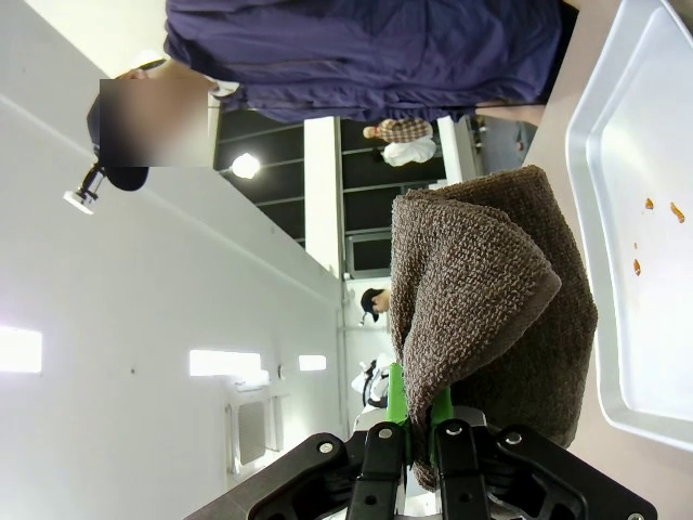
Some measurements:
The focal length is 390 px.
Operator: Tell me how far into the scene the spot at pixel column 203, row 432 sits, measured from the camera.
Robot: 2438 mm
Operator: What's the distance between the spot at pixel column 328, row 455 and the spot at pixel column 80, row 311?
Robot: 1943 mm
Operator: The spot at pixel column 656, row 98 and the spot at pixel column 80, row 311: which of them is farther from the lens?
Robot: The spot at pixel column 80, row 311
Operator: Estimate the true distance between the spot at pixel column 261, row 278 and the spot at pixel column 515, row 394.
Robot: 3677 mm
Operator: Pick the nearer of the spot at pixel column 261, row 278 and the spot at pixel column 328, row 455.
Robot: The spot at pixel column 328, row 455
Operator: Say the depth of the spot at pixel column 515, row 394.
Robot: 136 mm
Operator: What distance separates the spot at pixel column 593, row 447 from the camera?
Robot: 420 mm
